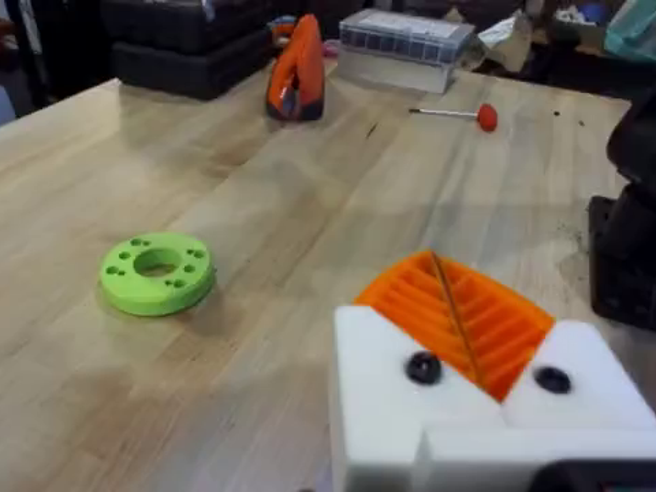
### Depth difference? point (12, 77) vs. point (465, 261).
Roughly 87.9 inches

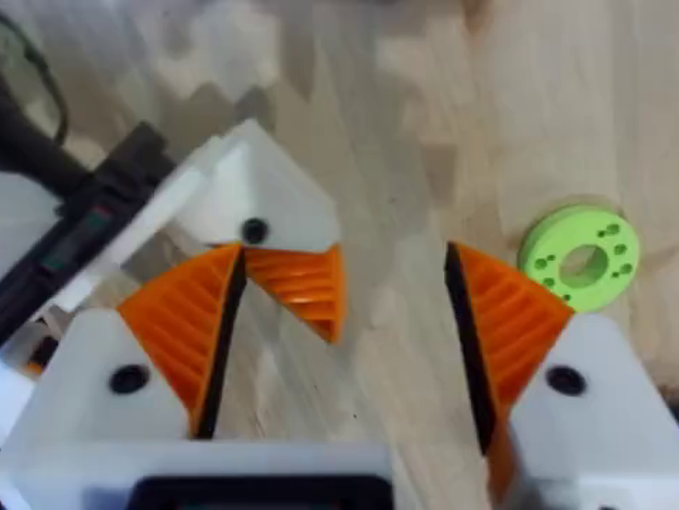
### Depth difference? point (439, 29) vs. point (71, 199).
Roughly 6.1 inches

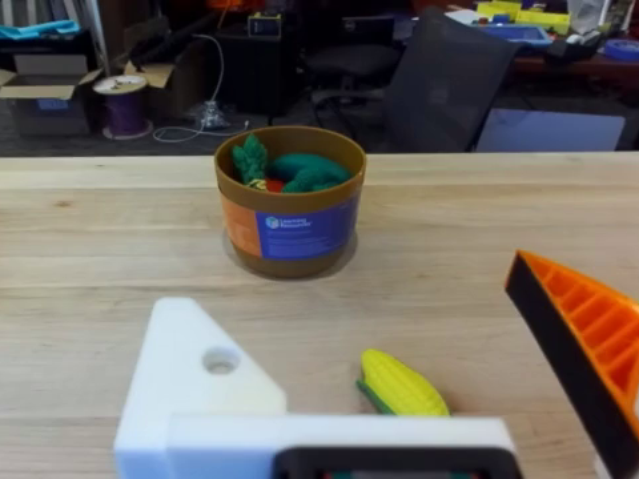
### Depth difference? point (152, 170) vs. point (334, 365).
Roughly 9.6 inches

